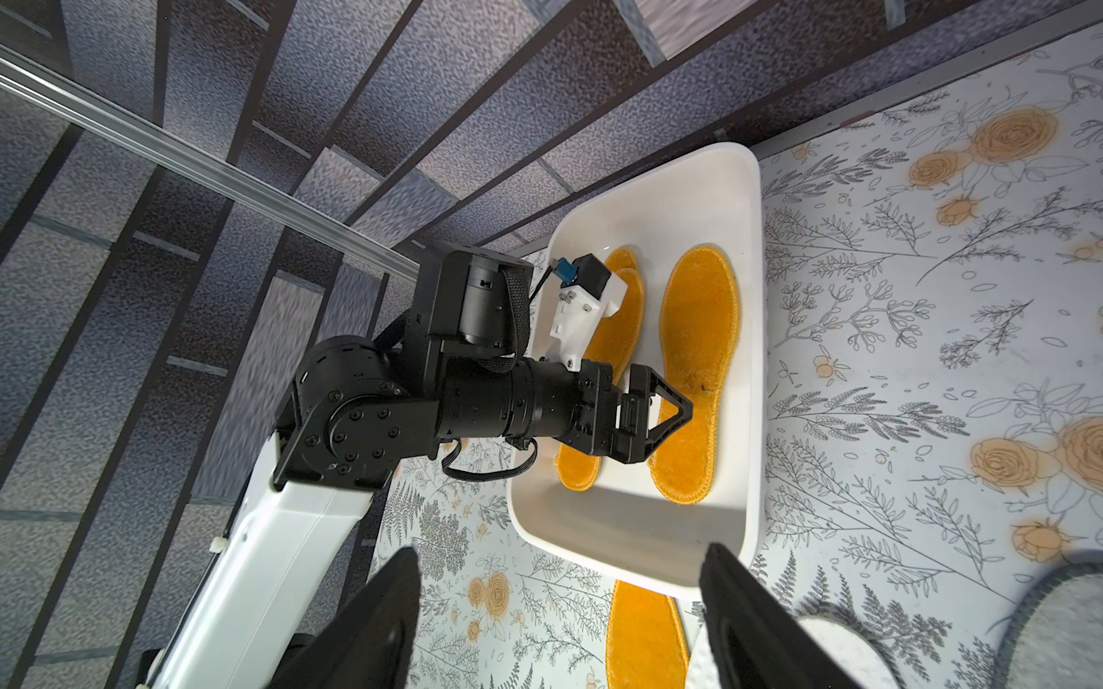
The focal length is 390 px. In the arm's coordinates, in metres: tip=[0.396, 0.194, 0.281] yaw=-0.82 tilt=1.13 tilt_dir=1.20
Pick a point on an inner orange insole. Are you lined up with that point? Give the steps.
Inner orange insole: at (645, 639)
Going straight down, the gripper lands at: (815, 569)
Offset right in the image ≈ -0.139 m
Offset up in the image ≈ -0.051 m
Image right, in the arm's axes = (cos(yaw), sin(yaw)) = (cos(-0.82), sin(-0.82)) = (0.682, -0.731)
Image up, in the arm's axes = (-sin(yaw), cos(yaw)) = (0.731, 0.682)
Move = offset right * image right + offset up * image up = -0.139 * (0.682, -0.731) + (-0.051) * (0.731, 0.682) = (-0.132, 0.067) m
Target = tip + move = (0.396, 0.194) + (-0.132, 0.067) = (0.264, 0.261) m
Length of the move = sqrt((-0.132)^2 + 0.067^2) = 0.148 m
Lined up (within 0.02 m)? 0.148 >= 0.02, so no
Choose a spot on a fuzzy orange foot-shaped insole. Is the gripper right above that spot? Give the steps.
Fuzzy orange foot-shaped insole: at (698, 321)
Going straight down, the gripper lands at: (815, 569)
Offset right in the image ≈ -0.042 m
Offset up in the image ≈ 0.197 m
Image right, in the arm's axes = (cos(yaw), sin(yaw)) = (cos(-0.82), sin(-0.82)) = (0.682, -0.731)
Image up, in the arm's axes = (-sin(yaw), cos(yaw)) = (0.731, 0.682)
Move = offset right * image right + offset up * image up = -0.042 * (0.682, -0.731) + 0.197 * (0.731, 0.682) = (0.115, 0.165) m
Target = tip + move = (0.396, 0.194) + (0.115, 0.165) = (0.511, 0.359) m
Length of the move = sqrt(0.115^2 + 0.165^2) = 0.201 m
Lined up (within 0.02 m)? 0.201 >= 0.02, so no
